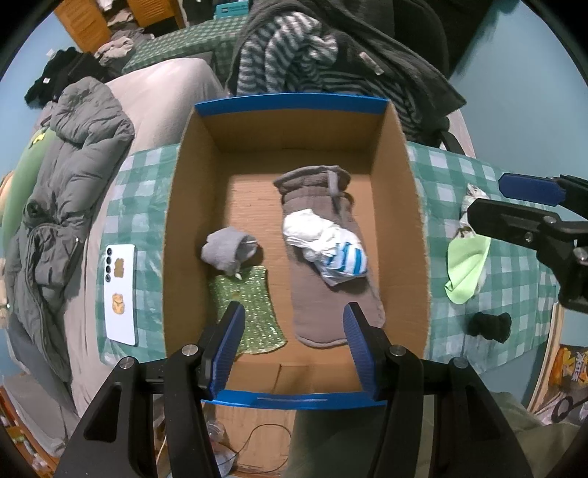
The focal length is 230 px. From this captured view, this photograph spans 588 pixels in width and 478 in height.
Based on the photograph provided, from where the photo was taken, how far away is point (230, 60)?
3.340ft

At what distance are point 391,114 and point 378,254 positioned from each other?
6.86 inches

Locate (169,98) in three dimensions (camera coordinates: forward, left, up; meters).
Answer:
(0.660, 0.493, 0.597)

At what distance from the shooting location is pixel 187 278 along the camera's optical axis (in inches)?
8.56

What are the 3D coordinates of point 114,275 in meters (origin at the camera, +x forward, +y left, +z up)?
(0.280, 0.291, -0.046)

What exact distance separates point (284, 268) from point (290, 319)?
64 mm

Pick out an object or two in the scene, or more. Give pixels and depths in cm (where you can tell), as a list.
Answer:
- lime green cloth (467, 268): 26.3 cm
- long brown mitt-like cloth (330, 301): 24.6 cm
- white phone (120, 294): 27.5 cm
- grey puffer jacket (74, 165)
- cardboard box (294, 146): 30.2 cm
- striped garment (287, 51)

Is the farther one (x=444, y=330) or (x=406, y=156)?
(x=444, y=330)

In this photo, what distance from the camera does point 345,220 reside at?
24.5cm

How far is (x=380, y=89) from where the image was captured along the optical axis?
390 mm

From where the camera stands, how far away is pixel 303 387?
19.3 centimetres

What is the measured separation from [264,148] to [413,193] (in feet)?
0.705

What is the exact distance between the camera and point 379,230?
0.907ft

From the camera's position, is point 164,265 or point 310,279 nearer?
point 164,265

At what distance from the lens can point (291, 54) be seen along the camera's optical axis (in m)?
0.295

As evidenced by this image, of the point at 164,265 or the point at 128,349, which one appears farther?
the point at 128,349

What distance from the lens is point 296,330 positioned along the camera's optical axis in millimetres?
248

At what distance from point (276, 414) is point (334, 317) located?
1.005m
